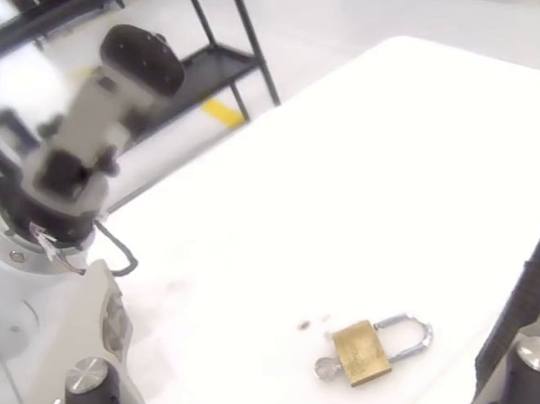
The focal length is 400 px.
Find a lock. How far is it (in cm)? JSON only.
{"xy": [361, 357], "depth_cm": 30.8}
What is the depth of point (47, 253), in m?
0.277
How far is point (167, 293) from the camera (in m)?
0.414
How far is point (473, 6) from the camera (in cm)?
203.2
